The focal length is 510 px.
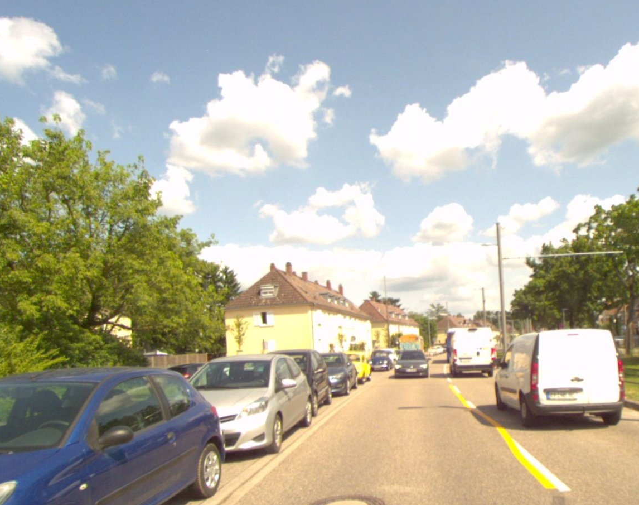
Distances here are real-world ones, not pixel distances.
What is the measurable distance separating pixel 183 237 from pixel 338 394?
38.1ft

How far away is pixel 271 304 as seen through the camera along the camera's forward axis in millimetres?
52052

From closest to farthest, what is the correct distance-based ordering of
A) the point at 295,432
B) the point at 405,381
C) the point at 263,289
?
the point at 295,432
the point at 405,381
the point at 263,289

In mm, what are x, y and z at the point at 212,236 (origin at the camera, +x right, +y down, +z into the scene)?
(-4763, -534, 25685)

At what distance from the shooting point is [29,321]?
16.9 metres

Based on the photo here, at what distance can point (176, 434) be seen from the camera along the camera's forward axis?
4865mm

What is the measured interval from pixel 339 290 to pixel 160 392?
7246 cm

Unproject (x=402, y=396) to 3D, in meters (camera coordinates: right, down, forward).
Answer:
(2.94, 5.01, 17.03)

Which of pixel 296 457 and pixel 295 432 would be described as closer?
pixel 296 457

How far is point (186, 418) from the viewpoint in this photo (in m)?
5.31

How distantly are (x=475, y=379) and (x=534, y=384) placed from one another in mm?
18374

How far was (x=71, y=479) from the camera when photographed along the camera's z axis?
3.45 meters

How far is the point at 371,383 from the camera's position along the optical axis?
23.4 metres

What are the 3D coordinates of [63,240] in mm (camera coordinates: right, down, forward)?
(-7521, -176, 17248)

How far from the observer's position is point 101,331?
2346 cm

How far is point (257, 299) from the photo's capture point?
5322 cm

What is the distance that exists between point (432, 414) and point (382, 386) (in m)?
9.16

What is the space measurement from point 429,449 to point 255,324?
45336mm

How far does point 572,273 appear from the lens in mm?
42768

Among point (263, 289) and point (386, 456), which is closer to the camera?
point (386, 456)

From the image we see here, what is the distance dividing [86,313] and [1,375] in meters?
7.79

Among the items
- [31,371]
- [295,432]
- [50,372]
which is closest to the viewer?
[295,432]
